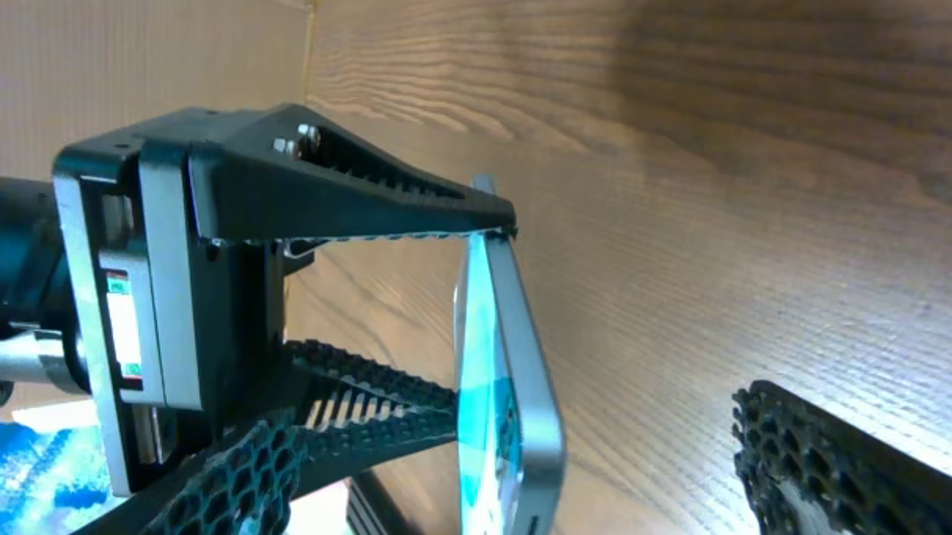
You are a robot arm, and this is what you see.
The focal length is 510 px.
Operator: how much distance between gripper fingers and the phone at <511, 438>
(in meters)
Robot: Distance from the claw tips to the phone at <511, 438> is estimated at 0.012 meters.
